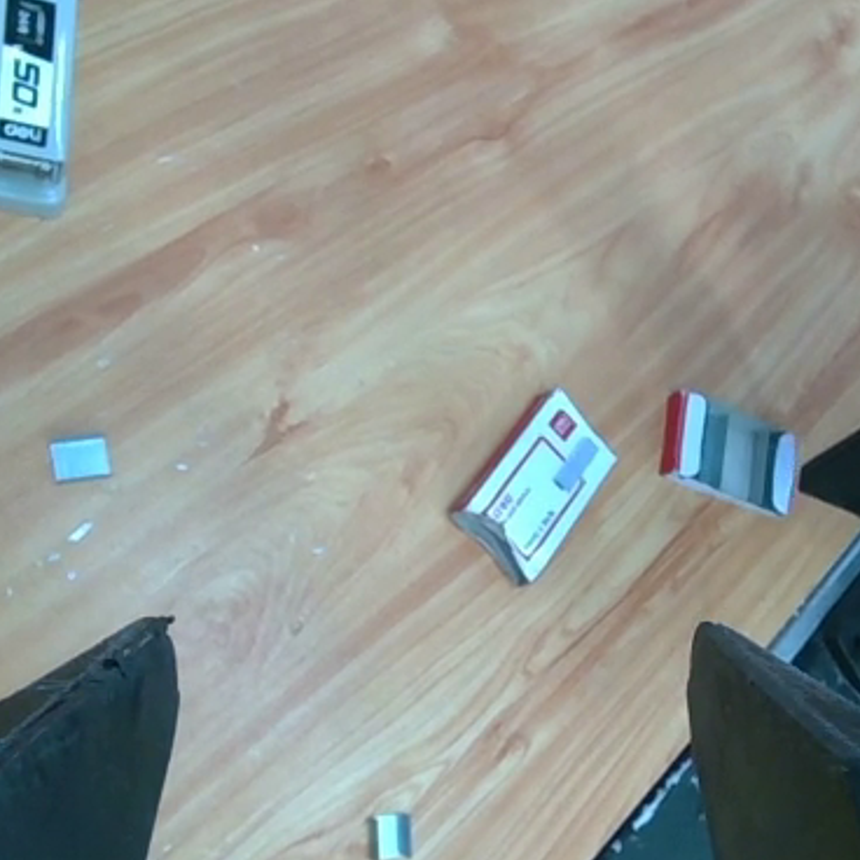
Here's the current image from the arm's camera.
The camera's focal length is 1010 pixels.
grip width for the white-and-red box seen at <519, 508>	1.6 in
